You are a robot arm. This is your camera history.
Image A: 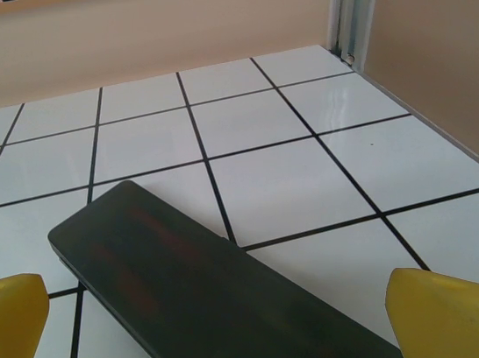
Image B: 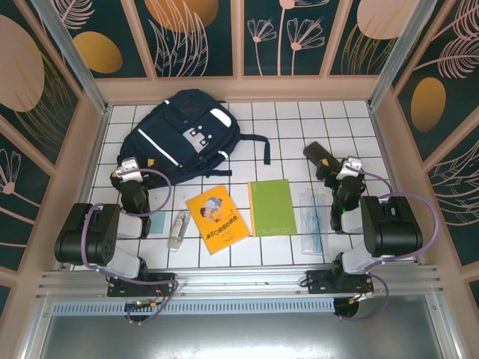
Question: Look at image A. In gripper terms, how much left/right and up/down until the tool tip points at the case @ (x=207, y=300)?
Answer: 0.002 m left; 0.066 m down

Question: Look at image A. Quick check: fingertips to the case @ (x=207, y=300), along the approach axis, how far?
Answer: 0.056 m

